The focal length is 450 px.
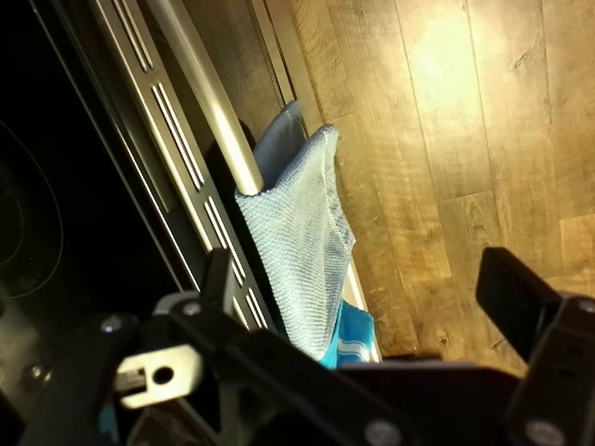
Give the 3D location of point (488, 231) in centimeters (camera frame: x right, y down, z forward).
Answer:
(56.1, 2.7, 137.7)

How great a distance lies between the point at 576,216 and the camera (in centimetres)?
131.2

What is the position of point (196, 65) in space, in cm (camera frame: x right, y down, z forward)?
(-8.5, -13.2, 37.7)

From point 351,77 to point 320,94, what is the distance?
0.092 m

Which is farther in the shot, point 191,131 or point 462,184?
point 462,184

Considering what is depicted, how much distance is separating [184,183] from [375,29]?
900 millimetres

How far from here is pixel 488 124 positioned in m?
1.221

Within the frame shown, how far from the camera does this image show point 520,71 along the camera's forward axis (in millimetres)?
1147

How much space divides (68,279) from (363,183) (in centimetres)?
102.8

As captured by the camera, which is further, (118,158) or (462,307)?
(462,307)

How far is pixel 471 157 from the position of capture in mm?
1272

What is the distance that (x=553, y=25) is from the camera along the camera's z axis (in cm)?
109.0

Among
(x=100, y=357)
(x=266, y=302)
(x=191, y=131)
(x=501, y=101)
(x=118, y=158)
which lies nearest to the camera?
(x=100, y=357)

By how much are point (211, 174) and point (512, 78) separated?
944mm

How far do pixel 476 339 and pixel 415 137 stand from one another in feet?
2.500

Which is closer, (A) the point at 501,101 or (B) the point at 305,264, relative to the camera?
(B) the point at 305,264

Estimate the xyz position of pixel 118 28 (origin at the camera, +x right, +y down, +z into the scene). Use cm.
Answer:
(-14.7, -16.0, 36.6)

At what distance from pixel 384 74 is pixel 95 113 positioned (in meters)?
0.978

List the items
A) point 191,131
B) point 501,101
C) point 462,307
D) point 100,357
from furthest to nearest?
point 462,307 → point 501,101 → point 191,131 → point 100,357

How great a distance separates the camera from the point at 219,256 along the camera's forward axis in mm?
151

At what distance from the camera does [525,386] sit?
0.083 m

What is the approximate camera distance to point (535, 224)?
134.3 centimetres

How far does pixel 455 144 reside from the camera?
126.2 cm
